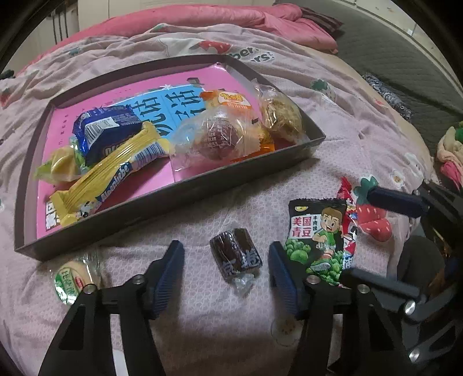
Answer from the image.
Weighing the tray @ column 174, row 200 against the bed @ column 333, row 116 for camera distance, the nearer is the tray.
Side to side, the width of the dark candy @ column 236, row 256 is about 1 inch.
